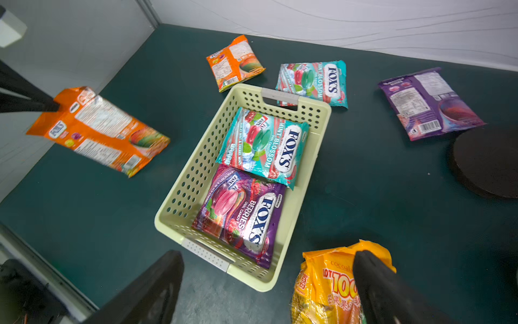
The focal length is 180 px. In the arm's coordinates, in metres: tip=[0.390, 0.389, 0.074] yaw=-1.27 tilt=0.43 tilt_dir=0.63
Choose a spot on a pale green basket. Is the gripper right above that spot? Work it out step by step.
Pale green basket: pixel (193, 179)
Spot straight below the gripper: (284, 180)
Offset right in the picture ≈ -0.172 m
Offset up in the picture ≈ -0.002 m
Picture right, in the arm's axes = (cos(yaw), sin(yaw)) = (cos(-1.27), sin(-1.27)) = (0.296, -0.955)
Picture up, in the arm's axes = (-sin(yaw), cos(yaw)) = (0.955, 0.296)
Move = offset right × picture right + offset up × picture up = -0.172 × (0.296, -0.955) + (-0.002) × (0.955, 0.296) = (-0.053, 0.164) m
Target = tip + move = (0.390, 0.389) + (-0.053, 0.164) = (0.337, 0.553) m
Distance to move = √((-0.053)² + 0.164²) = 0.172 m
Lined up (within 0.02 m)? 0.172 ≥ 0.02, so no
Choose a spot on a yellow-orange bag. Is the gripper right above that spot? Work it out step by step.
Yellow-orange bag: pixel (328, 283)
Spot straight below the gripper: (284, 180)
Offset right in the picture ≈ 0.064 m
Offset up in the picture ≈ -0.114 m
Picture right, in the arm's axes = (cos(yaw), sin(yaw)) = (cos(-1.27), sin(-1.27)) = (0.296, -0.955)
Picture up, in the arm's axes = (-sin(yaw), cos(yaw)) = (0.955, 0.296)
Move = offset right × picture right + offset up × picture up = 0.064 × (0.296, -0.955) + (-0.114) × (0.955, 0.296) = (-0.090, -0.095) m
Target = tip + move = (0.390, 0.389) + (-0.090, -0.095) = (0.300, 0.294) m
Distance to move = √((-0.090)² + (-0.095)²) = 0.131 m
Lined up (within 0.02 m)? 0.131 ≥ 0.02, so no
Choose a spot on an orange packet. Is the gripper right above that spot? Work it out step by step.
Orange packet: pixel (98, 129)
Spot straight below the gripper: (284, 180)
Offset right in the picture ≈ -0.345 m
Offset up in the picture ≈ 0.085 m
Picture right, in the arm's axes = (cos(yaw), sin(yaw)) = (cos(-1.27), sin(-1.27)) = (0.296, -0.955)
Picture up, in the arm's axes = (-sin(yaw), cos(yaw)) = (0.955, 0.296)
Move = offset right × picture right + offset up × picture up = -0.345 × (0.296, -0.955) + 0.085 × (0.955, 0.296) = (-0.021, 0.355) m
Target = tip + move = (0.390, 0.389) + (-0.021, 0.355) = (0.369, 0.744) m
Distance to move = √((-0.021)² + 0.355²) = 0.356 m
Lined up (within 0.02 m)? 0.356 ≥ 0.02, so no
